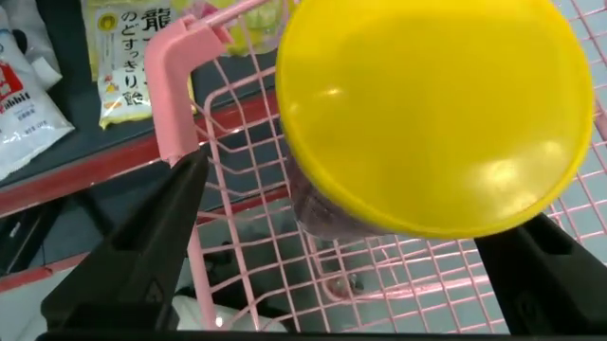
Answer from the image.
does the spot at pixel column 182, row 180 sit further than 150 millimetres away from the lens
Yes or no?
no
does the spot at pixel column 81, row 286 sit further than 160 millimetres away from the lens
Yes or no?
no
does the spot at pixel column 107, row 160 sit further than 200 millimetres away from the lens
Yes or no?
yes
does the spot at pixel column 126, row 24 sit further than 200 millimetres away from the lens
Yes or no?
yes
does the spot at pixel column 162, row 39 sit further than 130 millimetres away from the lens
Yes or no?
yes
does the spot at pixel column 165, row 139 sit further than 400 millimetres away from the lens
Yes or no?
no
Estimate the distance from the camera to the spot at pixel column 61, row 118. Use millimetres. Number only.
426
